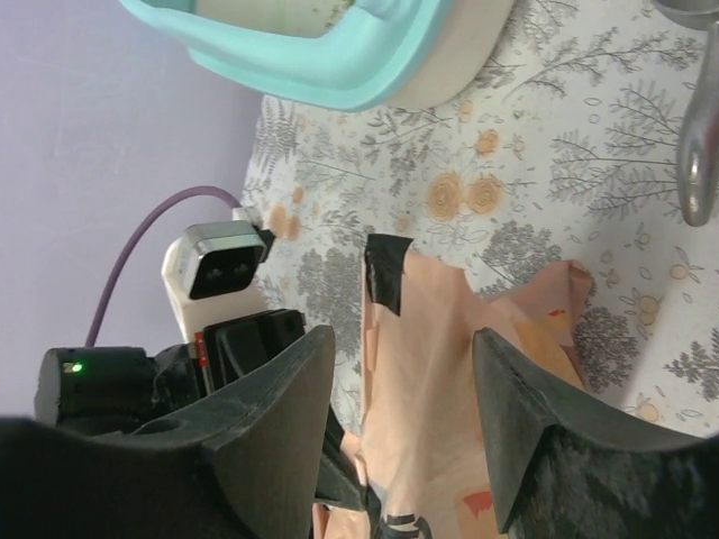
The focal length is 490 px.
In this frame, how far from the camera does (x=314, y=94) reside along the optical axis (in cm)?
37.0

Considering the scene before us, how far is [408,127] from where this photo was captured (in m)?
0.426

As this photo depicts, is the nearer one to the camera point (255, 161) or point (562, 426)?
point (562, 426)

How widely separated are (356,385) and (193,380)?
8.19 inches

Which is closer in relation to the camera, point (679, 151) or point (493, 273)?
point (679, 151)

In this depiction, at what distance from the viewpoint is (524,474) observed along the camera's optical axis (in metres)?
0.082

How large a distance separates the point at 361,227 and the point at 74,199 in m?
0.393

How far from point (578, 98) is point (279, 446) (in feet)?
0.972

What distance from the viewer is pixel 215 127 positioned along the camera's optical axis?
0.686 m

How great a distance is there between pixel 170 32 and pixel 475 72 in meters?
0.299

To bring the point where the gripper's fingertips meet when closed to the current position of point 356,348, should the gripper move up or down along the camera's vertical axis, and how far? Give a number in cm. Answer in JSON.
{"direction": "down", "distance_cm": 5.6}

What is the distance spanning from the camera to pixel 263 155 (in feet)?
2.137

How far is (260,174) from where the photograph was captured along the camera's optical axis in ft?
2.156

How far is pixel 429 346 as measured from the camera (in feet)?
0.527

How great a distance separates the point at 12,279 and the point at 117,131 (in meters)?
0.223

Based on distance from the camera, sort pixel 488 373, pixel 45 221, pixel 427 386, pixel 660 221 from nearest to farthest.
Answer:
1. pixel 488 373
2. pixel 427 386
3. pixel 660 221
4. pixel 45 221

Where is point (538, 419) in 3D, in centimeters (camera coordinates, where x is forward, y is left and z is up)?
(7.5, -2.9, -2.4)

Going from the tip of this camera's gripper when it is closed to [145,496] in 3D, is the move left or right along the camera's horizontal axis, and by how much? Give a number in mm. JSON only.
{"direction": "left", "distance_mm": 35}

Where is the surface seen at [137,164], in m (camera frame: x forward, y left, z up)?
(0.657, 0.285, 0.136)

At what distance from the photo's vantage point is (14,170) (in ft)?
1.945

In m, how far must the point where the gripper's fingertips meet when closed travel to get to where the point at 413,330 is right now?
0.015

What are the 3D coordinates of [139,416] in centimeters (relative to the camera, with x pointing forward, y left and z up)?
(31.9, 13.8, -9.3)

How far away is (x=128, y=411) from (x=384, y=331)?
8.81 inches

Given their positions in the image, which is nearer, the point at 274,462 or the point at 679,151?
the point at 274,462

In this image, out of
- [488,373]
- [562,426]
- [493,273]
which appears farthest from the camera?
[493,273]

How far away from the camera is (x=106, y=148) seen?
0.632 m

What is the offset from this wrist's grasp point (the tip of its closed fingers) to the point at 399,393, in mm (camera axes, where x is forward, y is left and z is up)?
(16, 0, -22)
